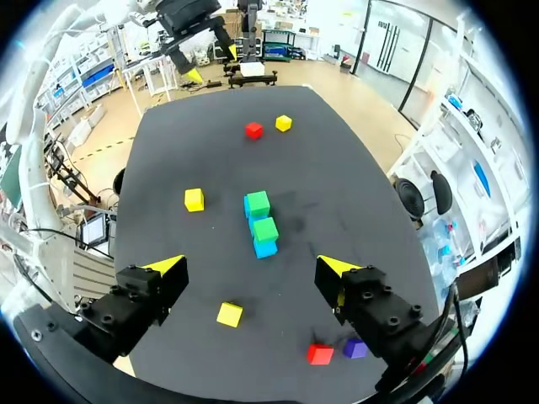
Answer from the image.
hey which is further back, the green cube seen at [264, 229] or the small yellow cube seen at [283, 124]
The more distant is the small yellow cube.
Could a parallel gripper set to 10mm close around the green cube seen at [264, 229]? (yes/no)
no
what is distance between the small yellow cube seen at [283, 124] and the green cube seen at [264, 229]
311mm
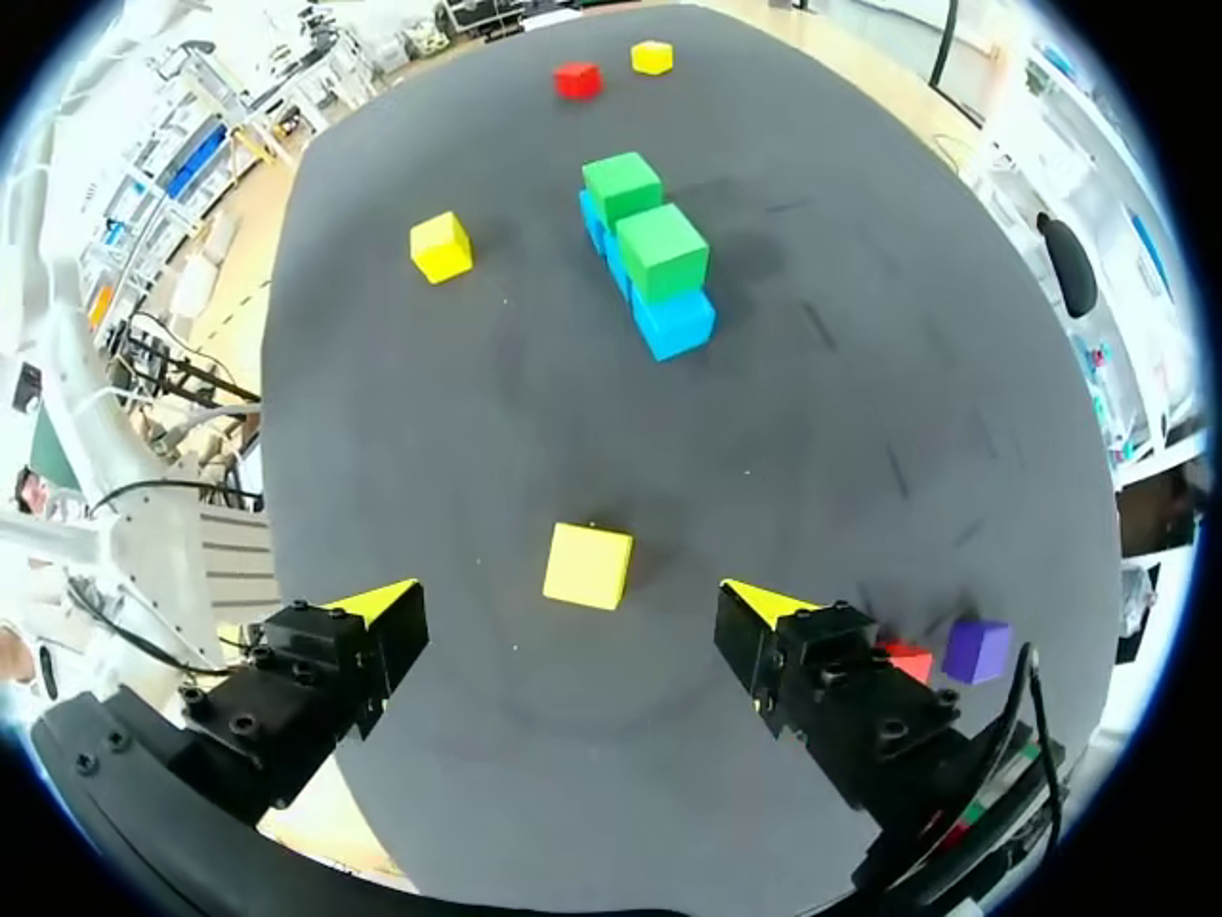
Could a parallel gripper set to 10mm close around the yellow cube seen at [587, 562]? (yes/no)
no
what is distance between the green cube seen at [663, 249] and the yellow cube seen at [587, 562]
128mm
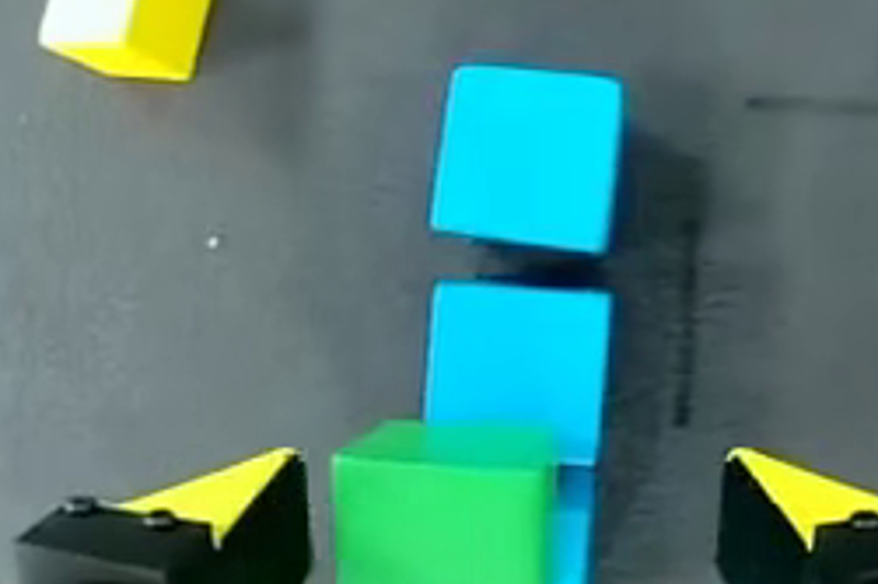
Could a parallel gripper set to 66mm close around the blue cube seen at [529, 138]? (yes/no)
yes
what is distance between the green cube seen at [442, 505] and the blue cube seen at [529, 138]
63mm
